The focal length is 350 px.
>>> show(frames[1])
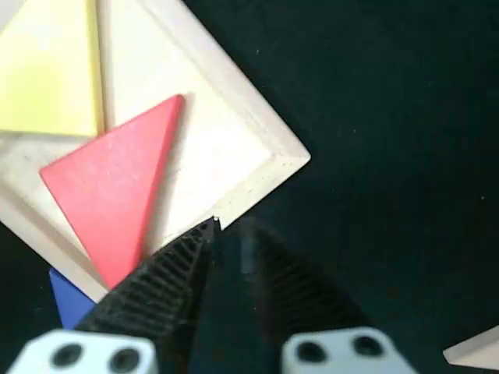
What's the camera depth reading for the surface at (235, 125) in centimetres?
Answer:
14.3 centimeters.
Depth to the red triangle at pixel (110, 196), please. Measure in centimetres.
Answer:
15.0 centimeters.
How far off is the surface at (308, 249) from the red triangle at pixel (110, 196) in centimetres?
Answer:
9.0 centimeters.
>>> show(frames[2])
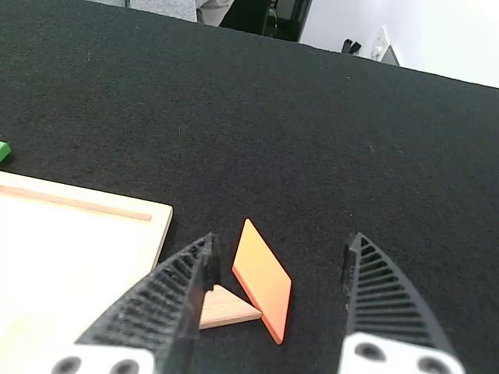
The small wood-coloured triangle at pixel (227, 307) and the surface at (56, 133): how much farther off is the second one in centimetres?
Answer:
6.8 centimeters.
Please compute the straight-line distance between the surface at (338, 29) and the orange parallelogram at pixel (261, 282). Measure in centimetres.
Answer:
105.9 centimeters.
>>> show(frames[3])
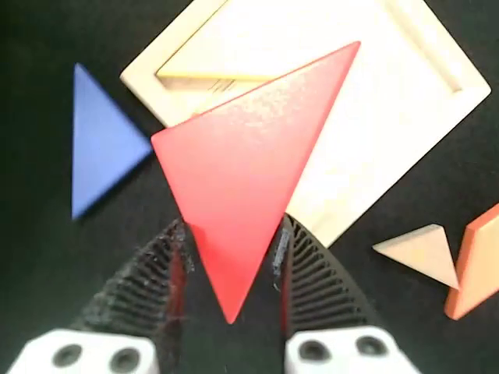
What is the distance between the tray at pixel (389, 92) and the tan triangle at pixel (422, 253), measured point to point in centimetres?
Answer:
8.1 centimeters.
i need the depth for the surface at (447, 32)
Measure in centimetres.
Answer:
17.1 centimeters.
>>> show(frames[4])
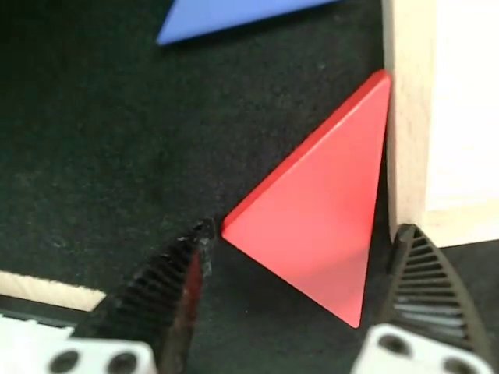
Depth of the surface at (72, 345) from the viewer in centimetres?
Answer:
7.5 centimeters.
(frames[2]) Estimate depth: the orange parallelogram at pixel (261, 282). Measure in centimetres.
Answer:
19.0 centimeters.
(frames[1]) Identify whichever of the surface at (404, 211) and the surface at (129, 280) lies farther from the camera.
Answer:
The surface at (404, 211).
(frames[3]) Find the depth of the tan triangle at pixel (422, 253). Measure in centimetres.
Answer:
17.6 centimeters.
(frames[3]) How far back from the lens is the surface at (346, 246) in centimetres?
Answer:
17.9 centimeters.
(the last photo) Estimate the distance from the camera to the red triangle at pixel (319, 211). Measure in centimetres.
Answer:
11.2 centimeters.
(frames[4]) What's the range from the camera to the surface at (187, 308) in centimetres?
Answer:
9.7 centimeters.
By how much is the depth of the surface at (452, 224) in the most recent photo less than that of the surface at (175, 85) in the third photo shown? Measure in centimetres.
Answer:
4.6 centimeters.
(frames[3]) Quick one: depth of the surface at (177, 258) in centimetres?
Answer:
10.5 centimeters.
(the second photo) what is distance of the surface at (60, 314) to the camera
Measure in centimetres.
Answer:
17.6 centimeters.
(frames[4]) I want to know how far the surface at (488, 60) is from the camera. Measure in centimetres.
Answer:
9.2 centimeters.
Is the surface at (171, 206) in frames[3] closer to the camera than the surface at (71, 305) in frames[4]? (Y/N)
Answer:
N.
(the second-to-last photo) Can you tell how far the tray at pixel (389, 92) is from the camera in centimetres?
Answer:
17.2 centimeters.
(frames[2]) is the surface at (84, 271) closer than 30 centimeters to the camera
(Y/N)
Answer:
Y.
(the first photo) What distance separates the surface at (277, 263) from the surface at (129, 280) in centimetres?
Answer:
4.2 centimeters.
